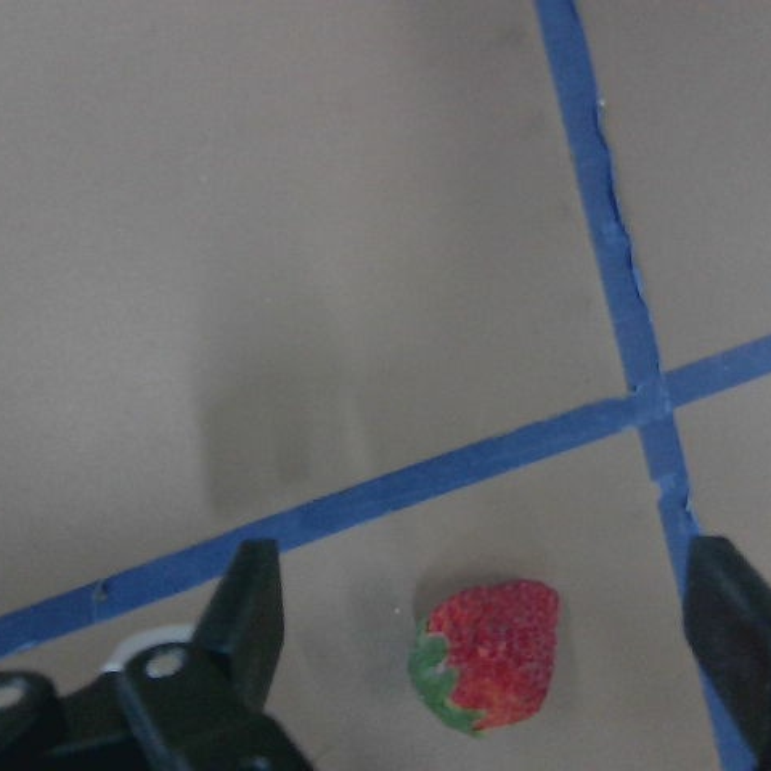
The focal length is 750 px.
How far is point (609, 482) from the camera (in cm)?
18.8
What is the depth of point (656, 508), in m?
0.192
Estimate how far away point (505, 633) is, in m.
0.166
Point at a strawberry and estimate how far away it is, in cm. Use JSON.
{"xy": [482, 659], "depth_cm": 16.3}
